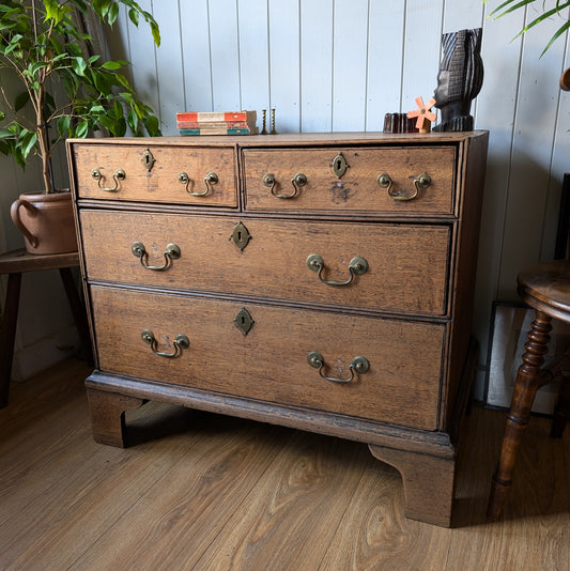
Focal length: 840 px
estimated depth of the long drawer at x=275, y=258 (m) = 1.81
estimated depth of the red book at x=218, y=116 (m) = 2.08
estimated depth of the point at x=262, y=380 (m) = 1.91
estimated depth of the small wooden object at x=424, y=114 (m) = 1.91
